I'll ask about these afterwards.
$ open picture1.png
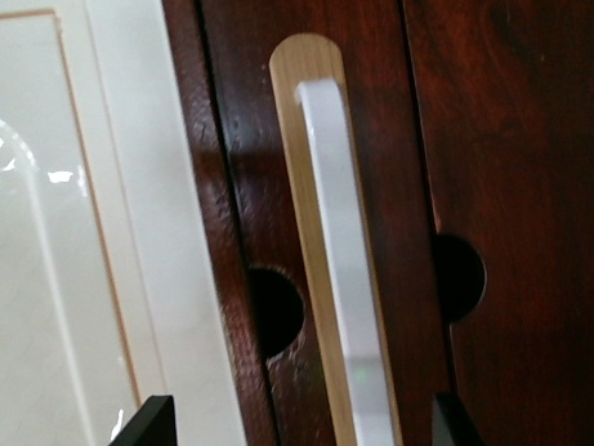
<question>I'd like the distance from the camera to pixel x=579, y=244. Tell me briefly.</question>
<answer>Maybe 21.0 cm.</answer>
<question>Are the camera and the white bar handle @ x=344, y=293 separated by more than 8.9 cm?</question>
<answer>yes</answer>
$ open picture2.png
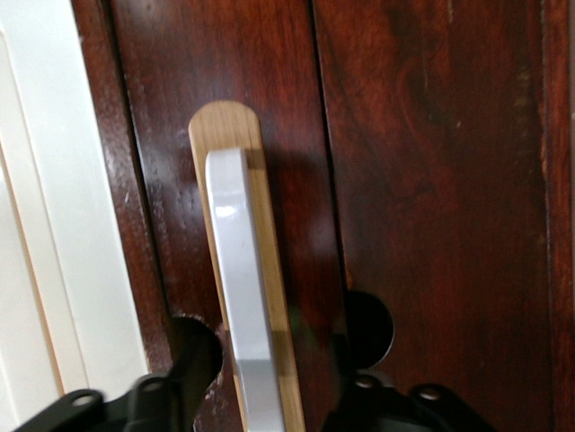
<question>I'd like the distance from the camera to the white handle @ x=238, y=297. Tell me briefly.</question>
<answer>Looks like 12.4 cm.</answer>
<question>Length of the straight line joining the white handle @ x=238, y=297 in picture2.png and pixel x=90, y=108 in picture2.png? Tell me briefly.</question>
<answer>It's about 9.7 cm.</answer>
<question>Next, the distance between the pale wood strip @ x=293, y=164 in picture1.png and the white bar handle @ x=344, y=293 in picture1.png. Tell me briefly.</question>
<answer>About 5.5 cm apart.</answer>
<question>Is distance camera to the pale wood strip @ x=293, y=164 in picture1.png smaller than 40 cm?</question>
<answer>yes</answer>
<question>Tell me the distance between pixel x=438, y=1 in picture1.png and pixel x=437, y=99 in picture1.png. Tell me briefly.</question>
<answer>That's roughly 3.8 cm.</answer>
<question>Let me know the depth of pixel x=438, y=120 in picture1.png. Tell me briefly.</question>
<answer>Depth: 20.1 cm.</answer>
